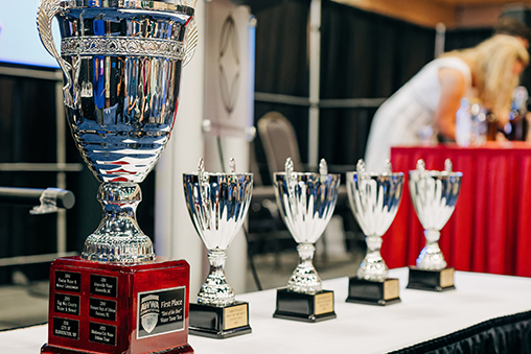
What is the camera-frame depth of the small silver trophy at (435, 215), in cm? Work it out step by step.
Edges: (447, 158), (444, 290)
Actual size parallel to the image plane ≈ 31.9 cm
Size in pixels = √((447 − 444)² + (290 − 158)²) = 132 px
Focal length ≈ 1100 px
Distance = focal length × actual size / size in pixels = 1100 × 31.9 / 132 = 265.8 cm
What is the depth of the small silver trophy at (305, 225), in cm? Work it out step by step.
Edges: (322, 159), (317, 321)
Actual size parallel to the image plane ≈ 33.2 cm
Size in pixels = √((322 − 317)² + (321 − 159)²) = 162 px
Distance = focal length × actual size / size in pixels = 1100 × 33.2 / 162 = 225.4 cm
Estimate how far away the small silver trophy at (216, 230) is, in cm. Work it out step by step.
Edges: (231, 158), (231, 336)
Actual size parallel to the image plane ≈ 33.8 cm
Size in pixels = 336 − 158 = 178 px
Distance = focal length × actual size / size in pixels = 1100 × 33.8 / 178 = 208.9 cm
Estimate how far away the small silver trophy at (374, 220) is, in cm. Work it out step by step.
Edges: (387, 159), (386, 304)
Actual size parallel to the image plane ≈ 32.4 cm
Size in pixels = √((387 − 386)² + (304 − 159)²) = 145 px
Distance = focal length × actual size / size in pixels = 1100 × 32.4 / 145 = 245.8 cm
